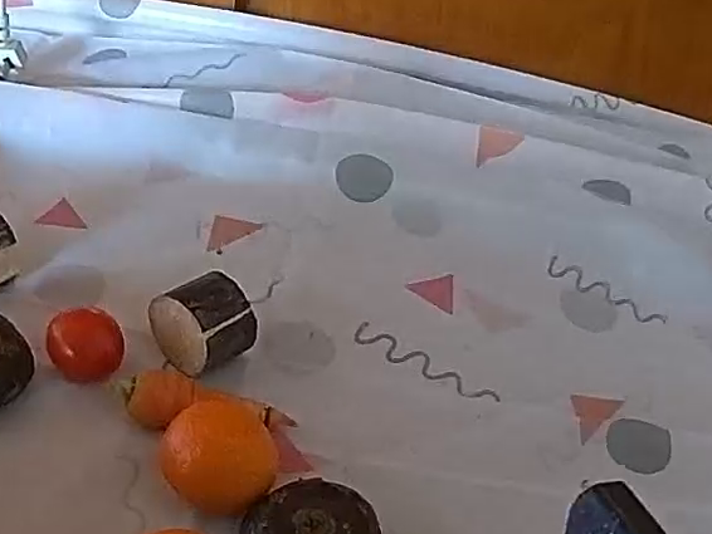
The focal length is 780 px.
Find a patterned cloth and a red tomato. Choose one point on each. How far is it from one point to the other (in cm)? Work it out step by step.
Patterned cloth: at (517, 289), depth: about 35.8 cm
Red tomato: at (84, 341), depth: about 28.4 cm
Difference across the image: about 19.2 cm
Depth difference = 35.8 - 28.4 = 7.4 cm
Total distance = sqrt(difference across the image^2 + depth difference^2) = sqrt(19.2^2 + 7.4^2) = 20.6 cm
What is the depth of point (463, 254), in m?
0.376
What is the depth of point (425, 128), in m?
0.410
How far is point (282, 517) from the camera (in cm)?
22.7
